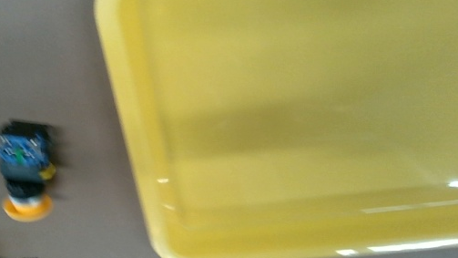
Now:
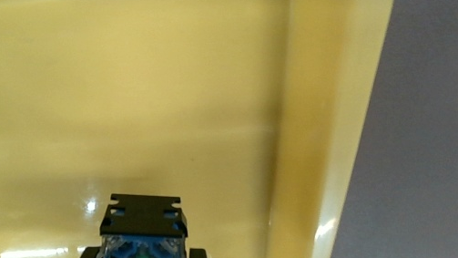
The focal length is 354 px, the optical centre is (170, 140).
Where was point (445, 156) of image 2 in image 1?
out of view
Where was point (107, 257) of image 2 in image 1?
moved
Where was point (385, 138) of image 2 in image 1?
out of view
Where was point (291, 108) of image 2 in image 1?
out of view
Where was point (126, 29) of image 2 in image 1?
out of view
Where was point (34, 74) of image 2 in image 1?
out of view
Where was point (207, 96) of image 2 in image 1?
out of view
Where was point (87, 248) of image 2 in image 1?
on the gripper
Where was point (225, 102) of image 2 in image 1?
out of view
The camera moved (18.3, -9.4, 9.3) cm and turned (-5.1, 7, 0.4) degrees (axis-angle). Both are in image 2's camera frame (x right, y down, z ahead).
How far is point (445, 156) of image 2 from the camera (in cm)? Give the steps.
Same point in image 1: out of view, so can't triangulate
Depth ≈ 19.2 cm
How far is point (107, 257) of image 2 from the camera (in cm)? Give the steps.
Same point in image 1: it moved, so can't triangulate
Depth ≈ 13.9 cm
